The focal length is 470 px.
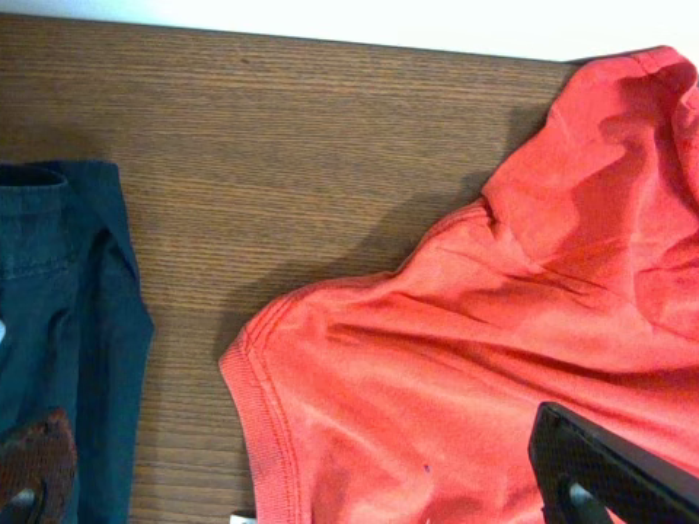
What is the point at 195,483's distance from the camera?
224 mm

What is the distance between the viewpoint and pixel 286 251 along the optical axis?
242mm

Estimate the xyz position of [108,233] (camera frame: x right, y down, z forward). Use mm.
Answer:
(-114, -13, 214)

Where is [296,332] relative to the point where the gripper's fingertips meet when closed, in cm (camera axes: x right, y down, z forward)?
(-1.7, 0.1, 13.7)

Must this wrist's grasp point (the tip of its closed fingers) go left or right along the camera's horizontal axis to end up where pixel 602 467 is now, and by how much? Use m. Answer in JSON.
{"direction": "right", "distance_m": 0.049}

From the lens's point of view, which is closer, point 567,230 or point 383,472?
point 383,472

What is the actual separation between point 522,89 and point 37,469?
0.28 meters

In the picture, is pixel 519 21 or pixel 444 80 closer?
pixel 519 21

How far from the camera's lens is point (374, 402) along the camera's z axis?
23.6 centimetres

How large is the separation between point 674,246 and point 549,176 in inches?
3.08

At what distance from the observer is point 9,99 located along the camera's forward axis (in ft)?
0.74

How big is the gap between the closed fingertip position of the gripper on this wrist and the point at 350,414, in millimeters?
145

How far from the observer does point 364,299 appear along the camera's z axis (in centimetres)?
23.6

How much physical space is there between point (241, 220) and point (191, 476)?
0.13 metres

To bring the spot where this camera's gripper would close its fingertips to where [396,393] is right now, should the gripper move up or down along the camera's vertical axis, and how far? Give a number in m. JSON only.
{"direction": "down", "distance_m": 0.032}

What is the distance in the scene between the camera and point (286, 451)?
0.23 metres

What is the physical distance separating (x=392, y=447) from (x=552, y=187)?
16.0 cm

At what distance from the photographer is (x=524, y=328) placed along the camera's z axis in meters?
0.25

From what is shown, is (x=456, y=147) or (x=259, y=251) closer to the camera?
(x=259, y=251)

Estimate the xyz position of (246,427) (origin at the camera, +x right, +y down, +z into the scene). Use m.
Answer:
(-0.050, 0.080, 0.226)

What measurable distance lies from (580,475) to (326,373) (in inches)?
6.28

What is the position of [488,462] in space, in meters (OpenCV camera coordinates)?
(0.069, 0.101, 0.244)

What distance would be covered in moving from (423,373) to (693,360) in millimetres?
147

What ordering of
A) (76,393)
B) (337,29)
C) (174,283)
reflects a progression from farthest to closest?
(337,29), (174,283), (76,393)

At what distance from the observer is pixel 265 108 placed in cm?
24.7

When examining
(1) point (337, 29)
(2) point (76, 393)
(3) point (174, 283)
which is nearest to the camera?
(2) point (76, 393)

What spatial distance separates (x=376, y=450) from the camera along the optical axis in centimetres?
23.5
